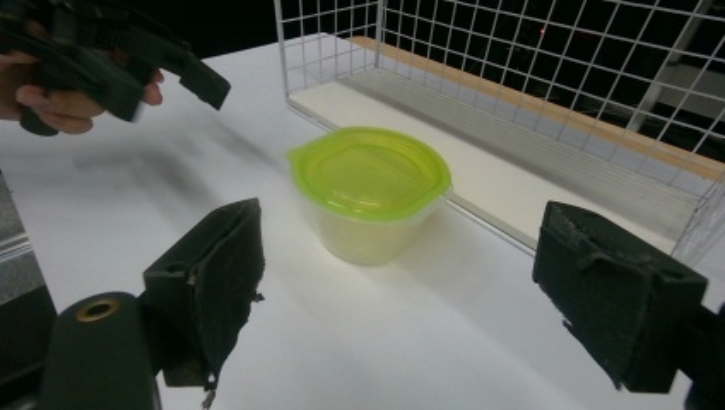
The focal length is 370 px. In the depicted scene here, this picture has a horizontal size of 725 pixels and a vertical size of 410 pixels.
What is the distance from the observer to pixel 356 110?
423mm

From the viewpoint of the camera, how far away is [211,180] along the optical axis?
0.337 m

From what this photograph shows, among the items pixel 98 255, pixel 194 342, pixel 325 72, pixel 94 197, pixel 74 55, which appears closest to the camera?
pixel 194 342

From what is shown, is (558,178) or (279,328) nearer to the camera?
(279,328)

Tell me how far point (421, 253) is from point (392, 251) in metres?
0.028

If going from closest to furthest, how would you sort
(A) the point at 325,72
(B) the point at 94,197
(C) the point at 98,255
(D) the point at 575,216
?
(D) the point at 575,216
(C) the point at 98,255
(B) the point at 94,197
(A) the point at 325,72

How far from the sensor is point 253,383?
20.1 centimetres

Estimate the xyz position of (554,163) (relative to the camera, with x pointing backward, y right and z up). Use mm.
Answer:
(-355, 185, 40)

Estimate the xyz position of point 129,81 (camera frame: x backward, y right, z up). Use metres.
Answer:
(-0.200, -0.126, 0.067)

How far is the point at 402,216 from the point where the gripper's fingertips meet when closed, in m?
0.107

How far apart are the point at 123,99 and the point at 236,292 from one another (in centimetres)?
18.0

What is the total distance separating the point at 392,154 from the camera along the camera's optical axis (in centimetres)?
28.0

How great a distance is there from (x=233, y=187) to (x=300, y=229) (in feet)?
0.276

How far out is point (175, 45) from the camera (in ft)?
0.932

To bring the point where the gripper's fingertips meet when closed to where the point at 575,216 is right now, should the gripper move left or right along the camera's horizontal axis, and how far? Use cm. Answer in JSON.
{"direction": "right", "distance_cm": 4.1}

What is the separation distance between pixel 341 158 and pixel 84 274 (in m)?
0.193

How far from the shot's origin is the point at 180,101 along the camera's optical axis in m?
0.453

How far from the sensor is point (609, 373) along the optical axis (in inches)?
2.84

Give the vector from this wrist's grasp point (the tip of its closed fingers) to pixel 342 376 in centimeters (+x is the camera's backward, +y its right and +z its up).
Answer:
(-9.4, -1.9, -8.9)

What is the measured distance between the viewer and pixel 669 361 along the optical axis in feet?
0.218

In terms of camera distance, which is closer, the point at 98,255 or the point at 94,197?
the point at 98,255

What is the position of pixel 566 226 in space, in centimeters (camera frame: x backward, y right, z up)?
(-8.4, 4.7, -0.5)

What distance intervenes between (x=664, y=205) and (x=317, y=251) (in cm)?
29.2

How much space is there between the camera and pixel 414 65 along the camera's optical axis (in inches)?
23.10

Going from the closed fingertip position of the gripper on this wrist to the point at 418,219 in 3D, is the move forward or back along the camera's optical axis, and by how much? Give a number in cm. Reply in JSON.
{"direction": "forward", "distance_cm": 11.3}

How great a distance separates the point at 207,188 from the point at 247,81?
239mm
